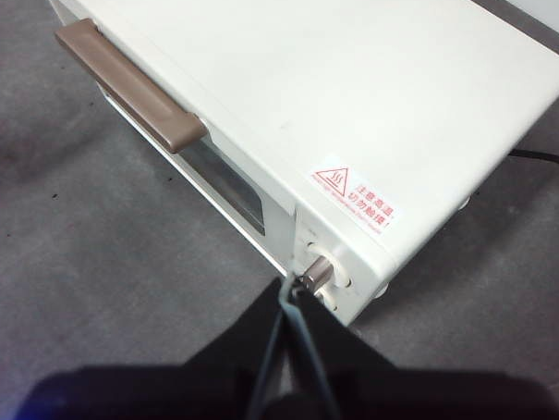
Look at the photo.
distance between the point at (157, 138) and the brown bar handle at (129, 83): 0.040 metres
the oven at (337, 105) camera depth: 0.251 metres
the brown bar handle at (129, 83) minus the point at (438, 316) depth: -0.128 metres
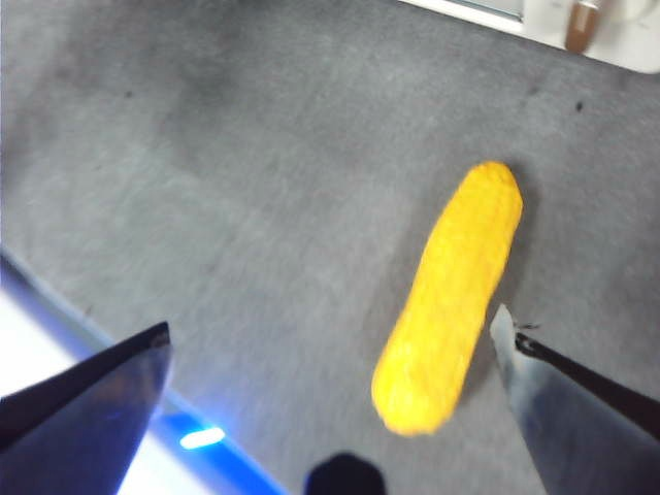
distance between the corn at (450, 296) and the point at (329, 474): 0.122 metres
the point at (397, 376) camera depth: 0.207 metres
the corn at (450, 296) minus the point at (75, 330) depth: -0.115 metres
